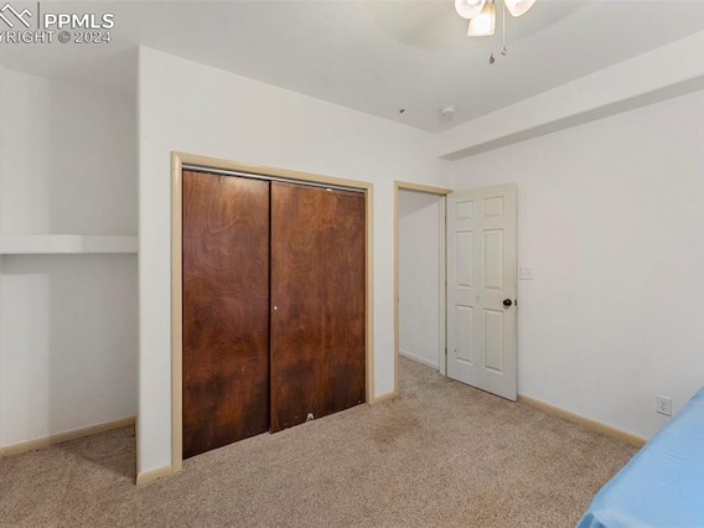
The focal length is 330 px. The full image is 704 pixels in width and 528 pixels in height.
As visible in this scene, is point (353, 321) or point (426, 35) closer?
point (426, 35)

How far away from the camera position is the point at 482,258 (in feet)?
10.7

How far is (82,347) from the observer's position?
248cm

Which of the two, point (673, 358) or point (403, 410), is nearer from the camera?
point (673, 358)

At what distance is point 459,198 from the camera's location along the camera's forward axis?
11.4ft

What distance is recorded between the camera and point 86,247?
2228 millimetres

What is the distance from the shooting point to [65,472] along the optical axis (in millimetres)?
2057

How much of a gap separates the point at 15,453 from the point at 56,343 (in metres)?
0.73

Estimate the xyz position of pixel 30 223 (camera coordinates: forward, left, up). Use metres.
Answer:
(2.33, 2.25, 0.28)

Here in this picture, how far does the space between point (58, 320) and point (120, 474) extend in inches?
46.5

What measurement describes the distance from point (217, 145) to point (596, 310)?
10.1ft

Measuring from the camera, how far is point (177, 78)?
212 centimetres

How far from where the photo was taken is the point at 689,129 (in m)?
2.13

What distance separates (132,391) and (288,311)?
55.1 inches

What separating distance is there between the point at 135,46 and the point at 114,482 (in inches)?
103

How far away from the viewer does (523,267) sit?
3.02 metres

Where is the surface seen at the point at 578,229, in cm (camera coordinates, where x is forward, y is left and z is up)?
(266, -184, 28)

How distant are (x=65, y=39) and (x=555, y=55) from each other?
117 inches

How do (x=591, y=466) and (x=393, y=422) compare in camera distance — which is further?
(x=393, y=422)

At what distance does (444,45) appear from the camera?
78.0 inches

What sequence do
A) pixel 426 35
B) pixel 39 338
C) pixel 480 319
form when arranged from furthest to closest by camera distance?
pixel 480 319 > pixel 39 338 > pixel 426 35

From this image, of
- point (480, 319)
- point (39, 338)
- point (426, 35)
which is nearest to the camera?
point (426, 35)

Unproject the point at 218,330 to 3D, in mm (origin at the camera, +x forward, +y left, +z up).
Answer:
(2307, 925, -463)
